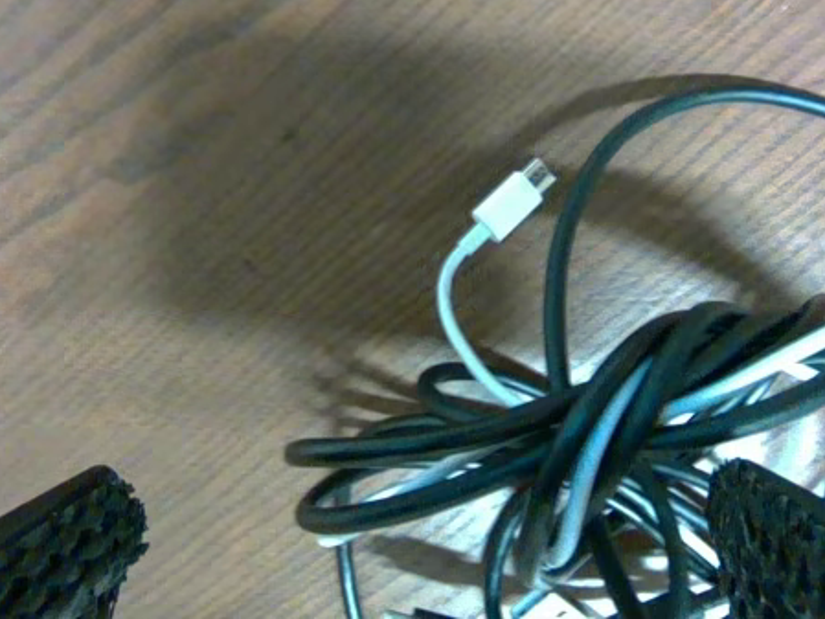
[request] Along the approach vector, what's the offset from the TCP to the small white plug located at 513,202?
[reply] 78 millimetres.
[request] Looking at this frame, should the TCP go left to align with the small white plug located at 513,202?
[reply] No.
